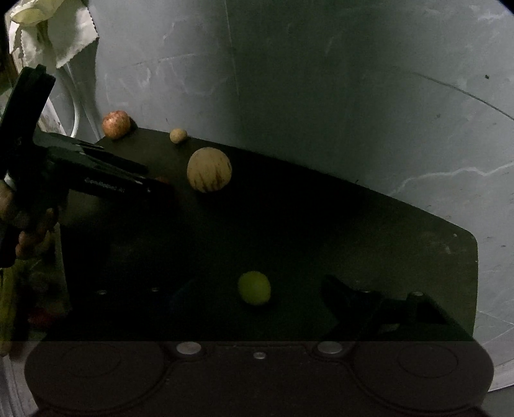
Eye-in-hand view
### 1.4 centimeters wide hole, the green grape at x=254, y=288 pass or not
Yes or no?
no

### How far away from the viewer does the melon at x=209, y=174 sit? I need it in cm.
25.0 centimeters, roughly.

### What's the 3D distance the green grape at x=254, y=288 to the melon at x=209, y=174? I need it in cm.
Around 13.5 centimeters, point to point.

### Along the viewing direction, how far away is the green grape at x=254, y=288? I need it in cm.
Maybe 17.4 centimeters.

